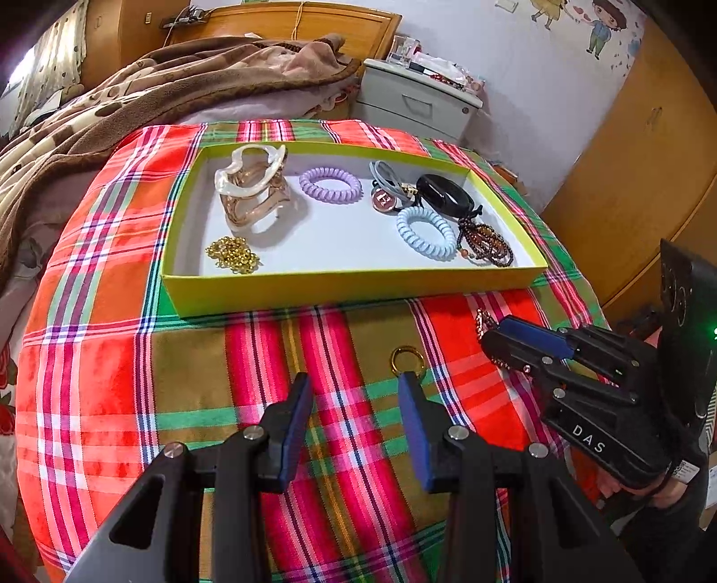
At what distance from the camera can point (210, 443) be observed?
0.334ft

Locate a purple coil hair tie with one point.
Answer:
(330, 185)

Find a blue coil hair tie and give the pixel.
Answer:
(425, 233)

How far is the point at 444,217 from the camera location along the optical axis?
9.51 inches

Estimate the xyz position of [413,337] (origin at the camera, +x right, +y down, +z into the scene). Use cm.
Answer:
(3.5, 1.7, 16.0)

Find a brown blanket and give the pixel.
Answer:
(135, 108)

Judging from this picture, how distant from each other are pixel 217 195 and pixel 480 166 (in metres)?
0.40

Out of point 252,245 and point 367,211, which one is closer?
point 252,245

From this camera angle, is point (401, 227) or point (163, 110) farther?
point (163, 110)

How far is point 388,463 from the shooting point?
0.12 meters

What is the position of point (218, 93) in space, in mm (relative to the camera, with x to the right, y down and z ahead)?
(-260, -411, 358)

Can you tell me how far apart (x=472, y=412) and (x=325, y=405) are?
0.09 m

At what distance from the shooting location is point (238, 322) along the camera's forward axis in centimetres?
13.6

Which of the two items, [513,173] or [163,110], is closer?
[163,110]

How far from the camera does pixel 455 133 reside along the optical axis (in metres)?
0.73

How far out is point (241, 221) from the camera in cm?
16.0

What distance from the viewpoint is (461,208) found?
0.758ft

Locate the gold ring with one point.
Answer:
(407, 359)

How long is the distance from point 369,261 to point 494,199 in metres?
0.17

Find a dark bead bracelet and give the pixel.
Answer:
(486, 245)

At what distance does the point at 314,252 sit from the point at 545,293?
8.81 inches

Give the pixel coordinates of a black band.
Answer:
(444, 194)

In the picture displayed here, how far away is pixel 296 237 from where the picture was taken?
0.18 metres
